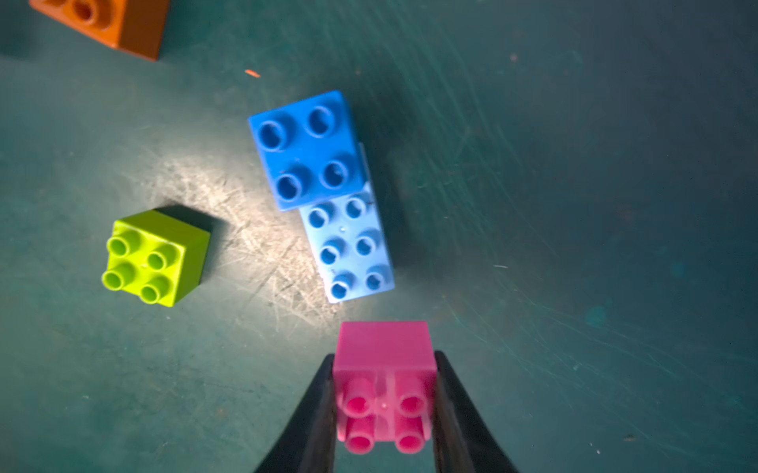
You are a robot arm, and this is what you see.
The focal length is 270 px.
Prompt: Work out how far the gripper fingertips are from the longer light-blue brick seen at x=352, y=249. (in centimetres)
Response: 5.2 centimeters

Prompt: From the hand camera, give the pink lego brick seen at x=385, y=380's vertical offset from the gripper centerline. (in centimetres)
Response: 1.8 centimeters up

Prompt: Hey, is the hand aimed at the blue brick seen at x=305, y=149 to within about 3.8 centimeters? Return a boolean.
Response: false

Prompt: Could you tell me the side and height adjustment to line the gripper up with the orange brick seen at x=107, y=20? (in centimetres)
Response: 10.6 centimeters left, 10.9 centimeters up

Prompt: How far to the left or right of where the gripper is pointing is the lime green brick seen at x=156, y=255? (in centimetres)
Response: 10.5 centimeters left

